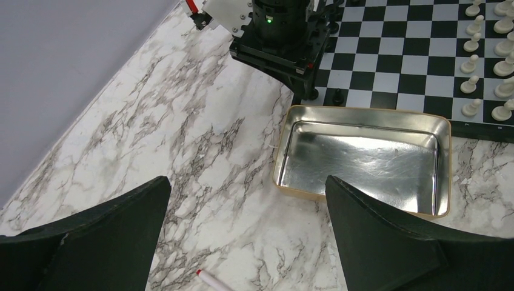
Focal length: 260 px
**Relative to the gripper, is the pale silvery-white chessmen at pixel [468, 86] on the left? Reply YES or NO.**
NO

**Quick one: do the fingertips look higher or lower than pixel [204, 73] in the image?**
lower

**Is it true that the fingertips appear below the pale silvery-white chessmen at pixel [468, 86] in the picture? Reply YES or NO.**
YES

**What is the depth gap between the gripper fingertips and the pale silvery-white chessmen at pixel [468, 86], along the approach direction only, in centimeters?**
18.6 cm

